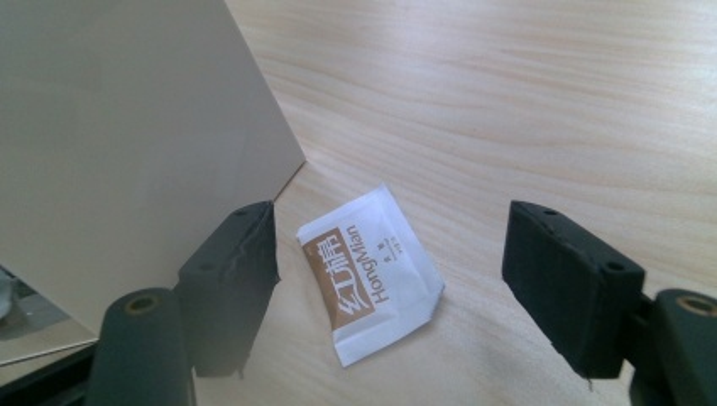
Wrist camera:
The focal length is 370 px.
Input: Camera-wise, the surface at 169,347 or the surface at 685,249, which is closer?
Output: It looks like the surface at 169,347 is nearer.
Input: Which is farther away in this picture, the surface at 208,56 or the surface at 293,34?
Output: The more distant is the surface at 293,34.
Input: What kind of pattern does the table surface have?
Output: The table surface has a light wood-grain pattern.
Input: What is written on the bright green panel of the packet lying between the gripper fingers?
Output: The packet's panel is brown, not green, and it has white Chinese characters on it.
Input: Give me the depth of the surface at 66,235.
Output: The depth is 0.114m.
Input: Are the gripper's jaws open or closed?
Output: Open
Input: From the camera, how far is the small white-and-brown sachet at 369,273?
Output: Maybe 0.161m.
